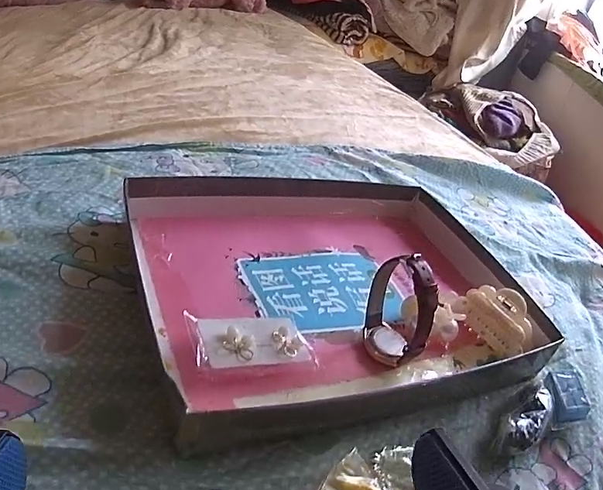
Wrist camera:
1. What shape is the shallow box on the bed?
Rectangular
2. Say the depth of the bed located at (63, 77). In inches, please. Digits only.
24.8
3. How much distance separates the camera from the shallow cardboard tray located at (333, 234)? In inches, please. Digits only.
17.0
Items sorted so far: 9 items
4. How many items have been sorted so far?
9 items
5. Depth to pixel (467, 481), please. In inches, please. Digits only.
3.4
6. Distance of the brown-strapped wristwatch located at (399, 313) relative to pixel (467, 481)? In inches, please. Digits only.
10.9
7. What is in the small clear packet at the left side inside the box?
It is a pair of pearl-like earrings on a white card.
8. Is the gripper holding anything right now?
No, the gripper's jaws are open and not holding anything.
